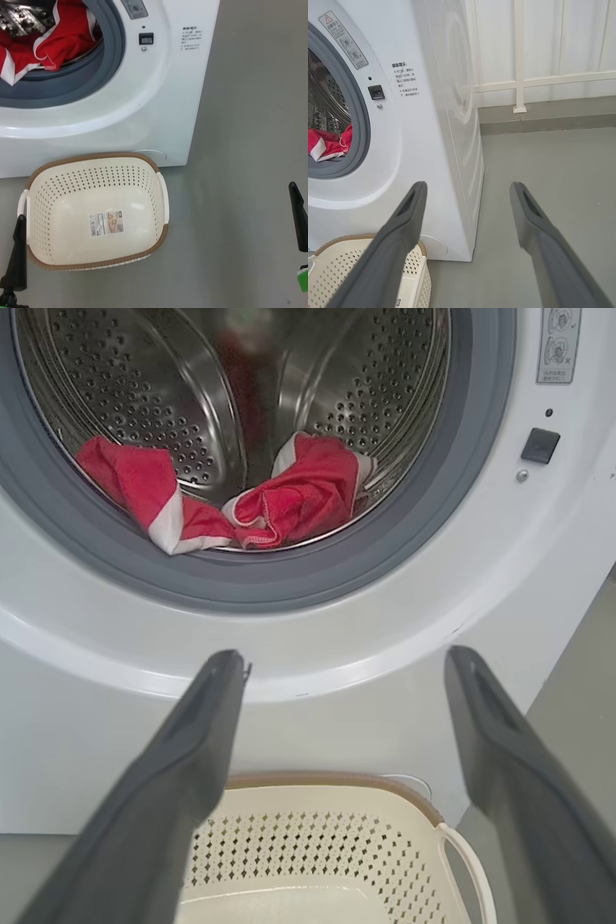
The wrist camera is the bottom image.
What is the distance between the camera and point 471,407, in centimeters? 33.0 centimeters
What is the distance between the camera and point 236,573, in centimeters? 40.5 centimeters
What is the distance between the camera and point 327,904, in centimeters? 53.6 centimeters
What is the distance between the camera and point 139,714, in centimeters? 45.3 centimeters
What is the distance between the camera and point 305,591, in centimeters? 40.5 centimeters
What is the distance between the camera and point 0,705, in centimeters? 44.6 centimeters
